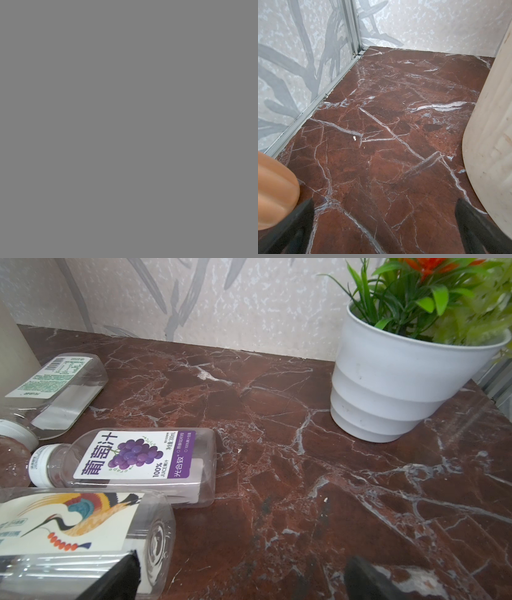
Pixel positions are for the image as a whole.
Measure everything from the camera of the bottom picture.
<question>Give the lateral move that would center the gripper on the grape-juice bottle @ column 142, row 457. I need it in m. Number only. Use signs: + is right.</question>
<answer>-0.083</answer>
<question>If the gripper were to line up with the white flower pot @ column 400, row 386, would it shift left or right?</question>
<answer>right</answer>
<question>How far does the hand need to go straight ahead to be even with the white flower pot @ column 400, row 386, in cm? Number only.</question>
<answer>12.4</answer>
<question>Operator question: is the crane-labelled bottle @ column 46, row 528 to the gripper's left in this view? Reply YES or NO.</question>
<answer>YES.</answer>
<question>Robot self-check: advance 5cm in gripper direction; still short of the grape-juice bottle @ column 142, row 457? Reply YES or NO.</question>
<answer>YES.</answer>
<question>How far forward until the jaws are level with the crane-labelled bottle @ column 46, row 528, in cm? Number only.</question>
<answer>2.7</answer>
